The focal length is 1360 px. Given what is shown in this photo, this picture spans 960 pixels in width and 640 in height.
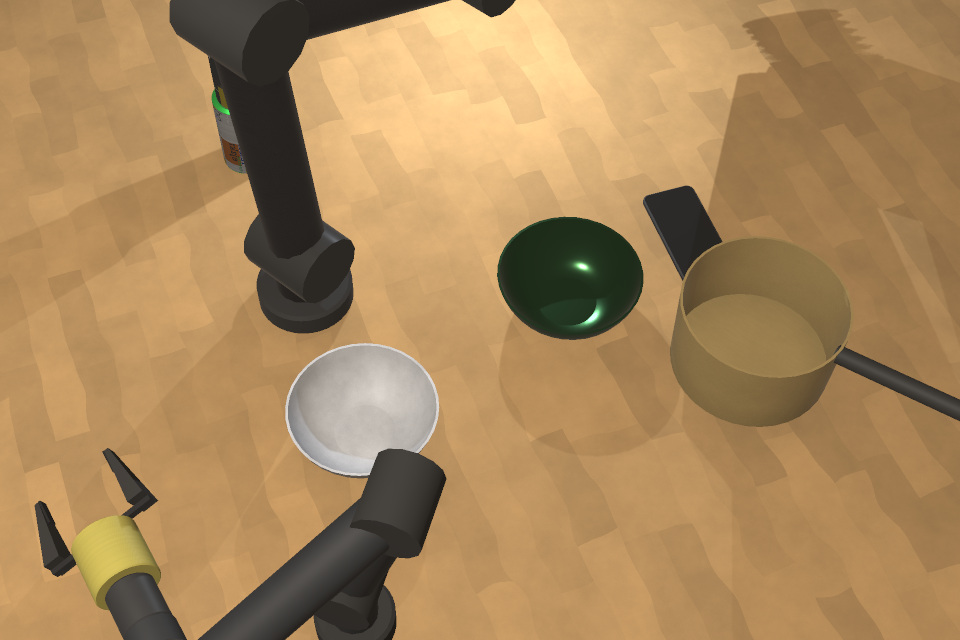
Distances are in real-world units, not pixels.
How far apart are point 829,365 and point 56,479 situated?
89.2 centimetres

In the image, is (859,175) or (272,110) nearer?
(272,110)

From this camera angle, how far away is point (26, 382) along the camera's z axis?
1637mm

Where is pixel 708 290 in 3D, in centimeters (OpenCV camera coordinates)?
(28.4, -3.7, 169.5)

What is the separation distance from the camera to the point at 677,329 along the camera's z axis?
1.61 metres

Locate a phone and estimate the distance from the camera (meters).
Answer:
(681, 225), 1.777 meters

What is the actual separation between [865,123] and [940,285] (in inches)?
11.09

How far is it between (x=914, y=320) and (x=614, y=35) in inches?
23.97

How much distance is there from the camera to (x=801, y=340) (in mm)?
1683

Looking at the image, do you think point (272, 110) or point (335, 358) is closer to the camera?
point (272, 110)

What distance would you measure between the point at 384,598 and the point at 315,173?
0.63 meters

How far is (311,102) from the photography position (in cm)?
190.2

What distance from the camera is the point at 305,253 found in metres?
1.58

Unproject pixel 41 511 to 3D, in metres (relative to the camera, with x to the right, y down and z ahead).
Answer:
(-0.436, 0.190, 1.354)

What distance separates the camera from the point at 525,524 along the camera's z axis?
1.54m

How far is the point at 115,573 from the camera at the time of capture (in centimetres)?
126.2

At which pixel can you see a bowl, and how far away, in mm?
(360, 407), 1620 mm

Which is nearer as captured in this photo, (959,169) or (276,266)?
(276,266)

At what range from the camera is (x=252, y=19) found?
1.24m
